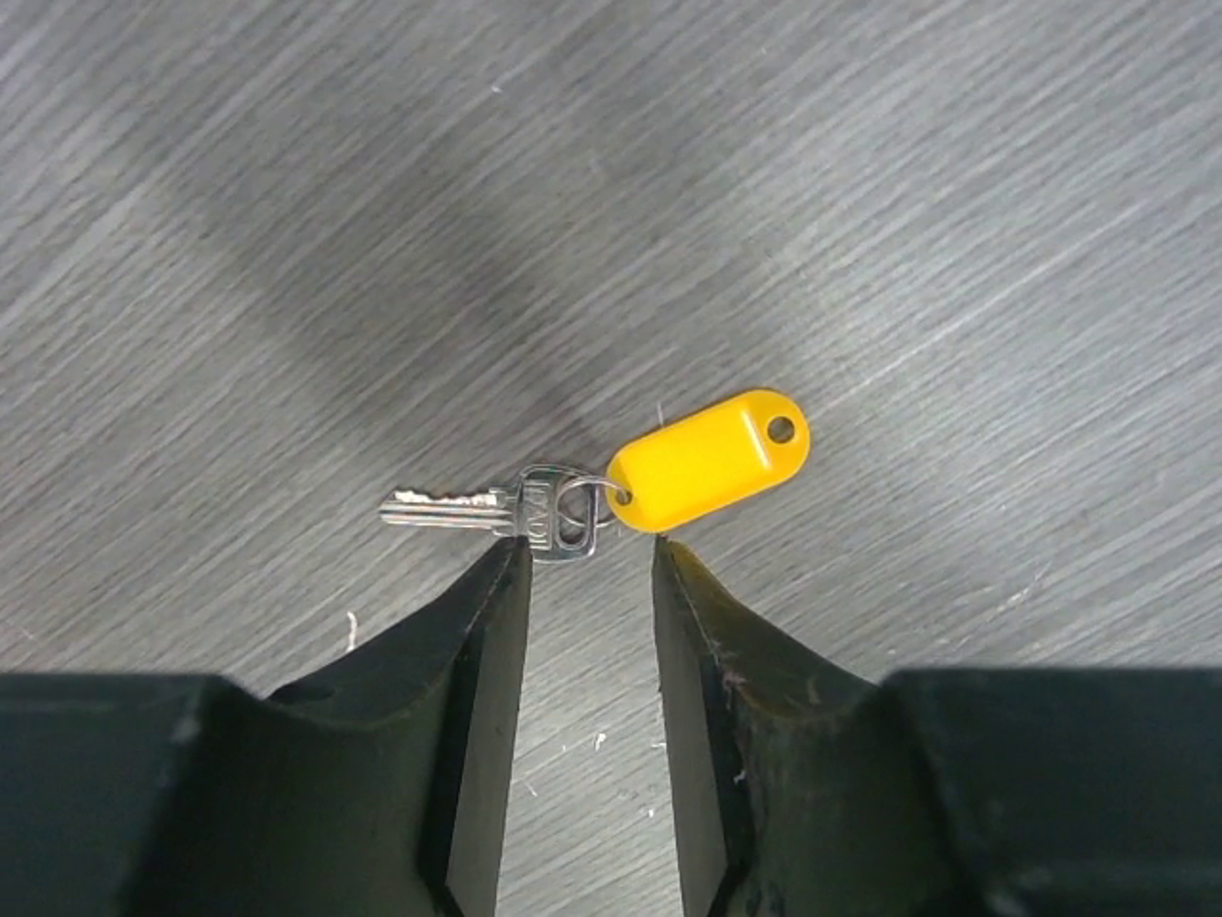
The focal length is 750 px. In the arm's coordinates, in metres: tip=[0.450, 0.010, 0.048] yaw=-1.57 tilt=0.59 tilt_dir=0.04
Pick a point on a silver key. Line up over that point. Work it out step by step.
Silver key: pixel (524, 507)
Spot straight below the gripper: (595, 503)
Offset right in the picture ≈ -0.018 m
Offset up in the picture ≈ -0.001 m
Picture right, in the arm's axes = (cos(yaw), sin(yaw)) = (cos(-1.57), sin(-1.57)) = (0.001, -1.000)
Picture up, in the arm's axes = (-sin(yaw), cos(yaw)) = (1.000, 0.001)
Move = offset right × picture right + offset up × picture up = -0.018 × (0.001, -1.000) + (-0.001) × (1.000, 0.001) = (-0.001, 0.018) m
New position = tip + move = (0.450, 0.010) + (-0.001, 0.018) = (0.449, 0.028) m
Length of the move = √((-0.001)² + 0.018²) = 0.018 m
Lined up before the move (within 0.02 m)? 0.018 < 0.02, so yes
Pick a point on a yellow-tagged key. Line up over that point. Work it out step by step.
Yellow-tagged key: pixel (745, 444)
Spot straight below the gripper: (595, 503)
Offset right in the picture ≈ 0.035 m
Offset up in the picture ≈ 0.016 m
Picture right, in the arm's axes = (cos(yaw), sin(yaw)) = (cos(-1.57), sin(-1.57)) = (0.001, -1.000)
Picture up, in the arm's axes = (-sin(yaw), cos(yaw)) = (1.000, 0.001)
Move = offset right × picture right + offset up × picture up = 0.035 × (0.001, -1.000) + 0.016 × (1.000, 0.001) = (0.016, -0.035) m
New position = tip + move = (0.450, 0.010) + (0.016, -0.035) = (0.466, -0.025) m
Length of the move = √(0.016² + (-0.035)²) = 0.038 m
Lined up before the move (within 0.02 m)? 0.038 ≥ 0.02, so no
